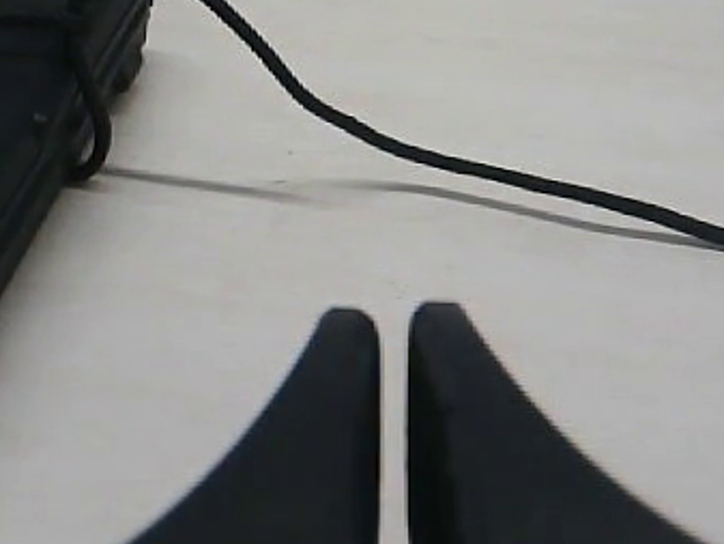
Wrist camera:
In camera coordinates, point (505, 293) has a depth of 16.1in.
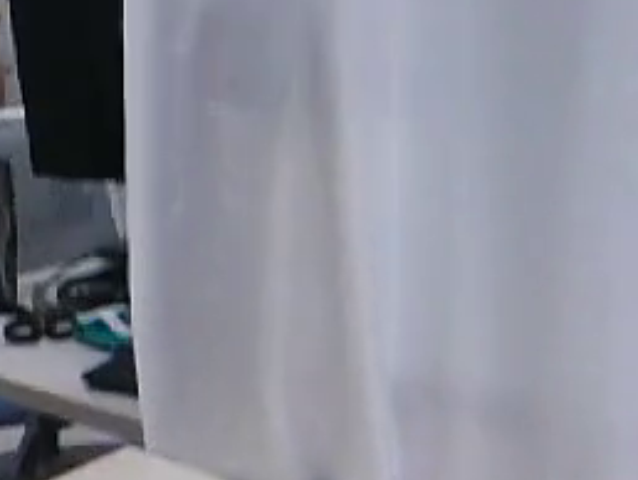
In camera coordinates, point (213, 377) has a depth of 37.8in.
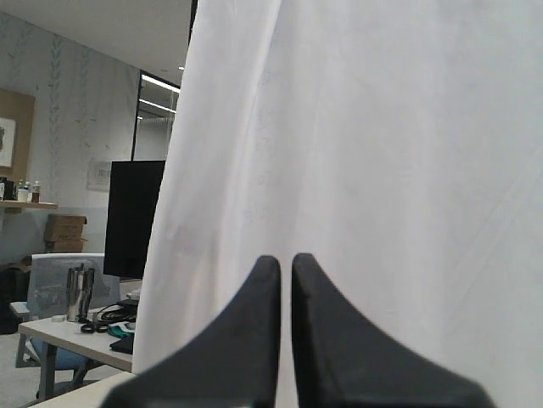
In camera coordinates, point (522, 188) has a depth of 26.3in.
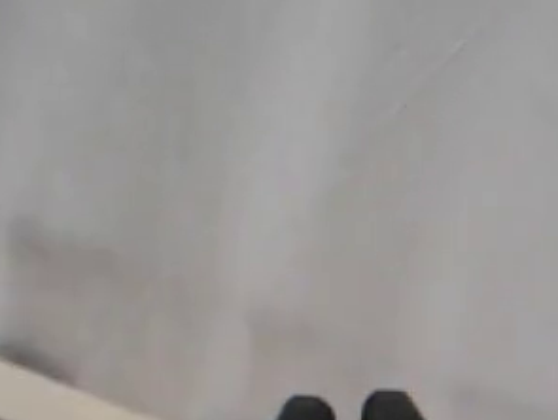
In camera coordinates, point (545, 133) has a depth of 26.4in.
